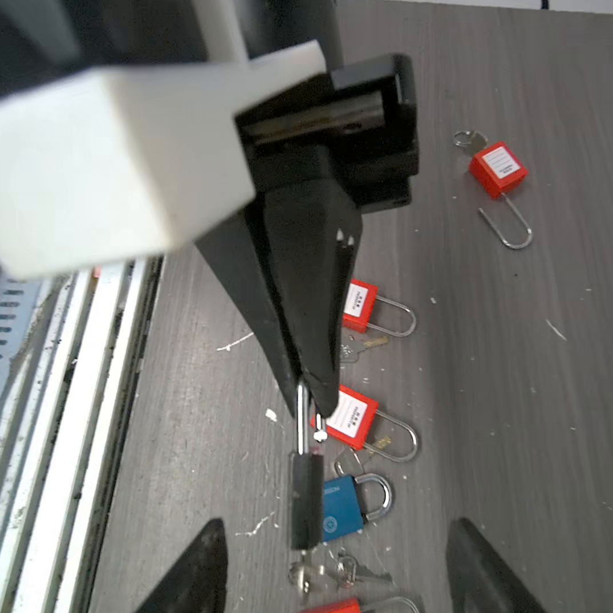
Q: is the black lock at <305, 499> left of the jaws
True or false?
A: True
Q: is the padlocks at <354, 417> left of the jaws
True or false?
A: False
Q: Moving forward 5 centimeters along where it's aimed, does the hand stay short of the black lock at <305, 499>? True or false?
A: False
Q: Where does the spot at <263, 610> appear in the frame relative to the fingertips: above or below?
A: Below
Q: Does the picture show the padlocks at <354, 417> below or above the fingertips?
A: Above
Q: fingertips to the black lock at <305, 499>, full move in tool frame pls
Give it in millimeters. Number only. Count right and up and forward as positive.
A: (-11, -23, 29)
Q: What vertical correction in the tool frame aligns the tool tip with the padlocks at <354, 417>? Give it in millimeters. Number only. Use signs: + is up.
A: -116
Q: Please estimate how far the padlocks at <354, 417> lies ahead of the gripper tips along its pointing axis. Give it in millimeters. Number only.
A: 178
